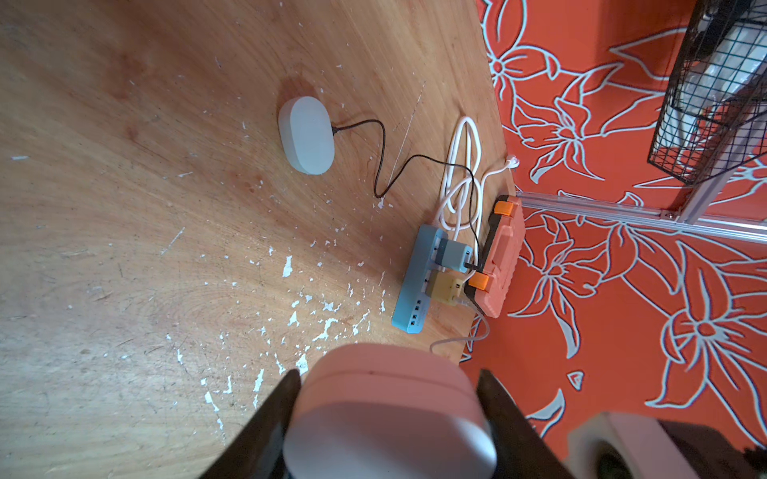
Relative to the TCP, is the blue power strip at (411, 308) off to the right? -> Yes
